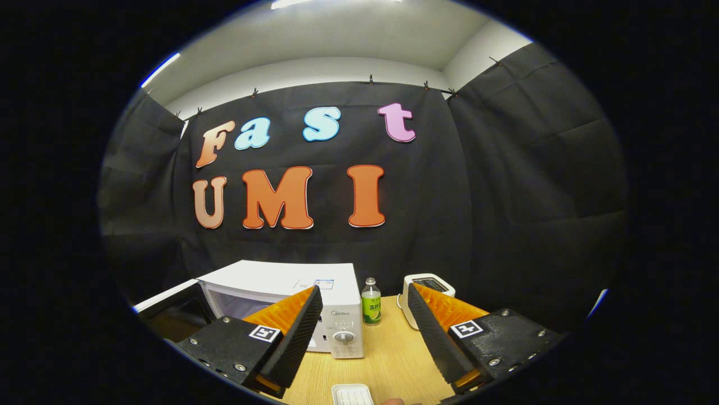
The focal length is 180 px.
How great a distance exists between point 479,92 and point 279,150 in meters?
1.16

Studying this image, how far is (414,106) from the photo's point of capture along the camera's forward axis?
0.86 m

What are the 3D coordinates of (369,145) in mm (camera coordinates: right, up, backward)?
(37, 326, -798)

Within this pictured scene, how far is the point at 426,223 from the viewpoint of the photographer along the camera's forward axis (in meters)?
0.80

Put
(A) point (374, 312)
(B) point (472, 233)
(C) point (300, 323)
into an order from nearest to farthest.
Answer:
(C) point (300, 323) → (A) point (374, 312) → (B) point (472, 233)

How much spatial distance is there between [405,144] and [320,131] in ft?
1.40

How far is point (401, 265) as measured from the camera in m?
0.77

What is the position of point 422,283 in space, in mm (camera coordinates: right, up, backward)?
(189, -274, -491)

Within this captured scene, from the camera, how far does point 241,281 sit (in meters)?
0.33

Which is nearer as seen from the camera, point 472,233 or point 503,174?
point 503,174

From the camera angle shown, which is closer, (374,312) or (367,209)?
(374,312)

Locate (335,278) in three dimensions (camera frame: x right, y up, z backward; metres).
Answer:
(-0.067, -0.205, -0.413)

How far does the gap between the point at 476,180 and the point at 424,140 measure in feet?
1.21

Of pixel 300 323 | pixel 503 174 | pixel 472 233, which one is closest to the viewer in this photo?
pixel 300 323

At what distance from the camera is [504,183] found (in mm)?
633

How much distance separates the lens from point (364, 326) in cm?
47.1

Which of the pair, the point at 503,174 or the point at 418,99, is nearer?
the point at 503,174

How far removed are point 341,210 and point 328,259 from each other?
0.836 ft

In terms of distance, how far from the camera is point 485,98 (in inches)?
24.81

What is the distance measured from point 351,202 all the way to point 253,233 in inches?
19.23

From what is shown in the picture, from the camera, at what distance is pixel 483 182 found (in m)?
0.76

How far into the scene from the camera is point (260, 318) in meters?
0.08

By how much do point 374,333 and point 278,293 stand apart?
1.142 ft
